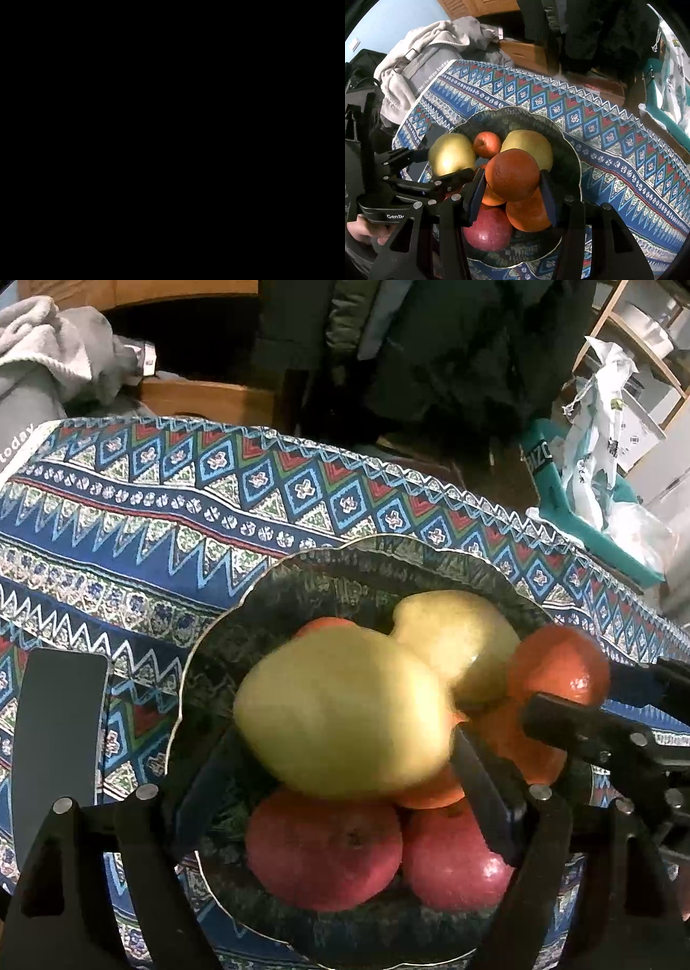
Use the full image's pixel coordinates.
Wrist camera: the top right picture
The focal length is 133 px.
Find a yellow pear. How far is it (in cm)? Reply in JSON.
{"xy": [528, 144], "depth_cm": 16.0}
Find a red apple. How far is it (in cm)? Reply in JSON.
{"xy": [487, 231], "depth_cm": 12.8}
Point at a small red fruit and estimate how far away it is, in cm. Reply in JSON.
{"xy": [487, 145], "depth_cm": 20.4}
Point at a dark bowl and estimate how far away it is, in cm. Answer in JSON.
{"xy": [569, 155], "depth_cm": 15.1}
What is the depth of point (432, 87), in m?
0.359
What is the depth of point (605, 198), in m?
0.131
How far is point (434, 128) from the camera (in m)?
0.305
